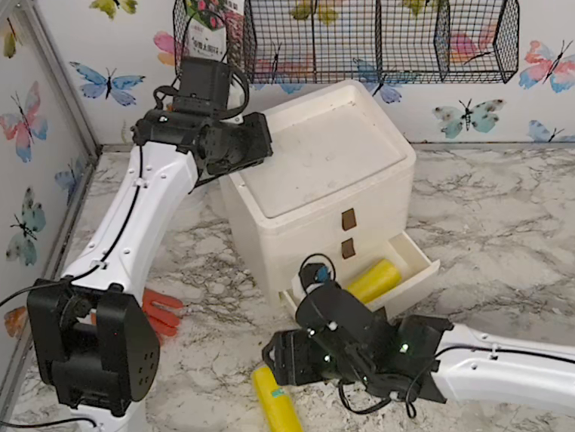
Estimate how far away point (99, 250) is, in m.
0.523
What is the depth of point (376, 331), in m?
0.616
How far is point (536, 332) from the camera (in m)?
0.962
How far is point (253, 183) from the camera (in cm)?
84.5
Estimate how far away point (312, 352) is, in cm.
69.4
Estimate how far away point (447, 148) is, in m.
1.258
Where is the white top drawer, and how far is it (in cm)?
(347, 216), 85.5 cm
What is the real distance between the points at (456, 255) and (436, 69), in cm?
34.3
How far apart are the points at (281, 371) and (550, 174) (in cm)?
75.2
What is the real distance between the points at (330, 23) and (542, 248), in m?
0.570
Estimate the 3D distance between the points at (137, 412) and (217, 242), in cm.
54.0
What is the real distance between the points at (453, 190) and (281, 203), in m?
0.464
